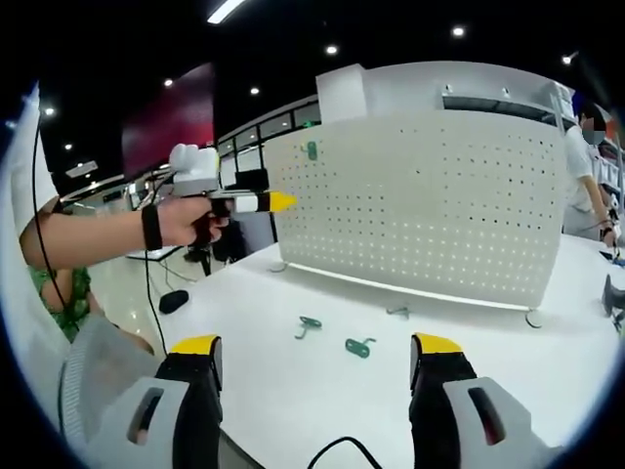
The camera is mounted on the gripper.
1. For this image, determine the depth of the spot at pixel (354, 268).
48.4 centimeters.
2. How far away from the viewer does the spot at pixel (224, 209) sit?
26.9 centimeters.
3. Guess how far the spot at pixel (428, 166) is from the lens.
31.2 centimeters.
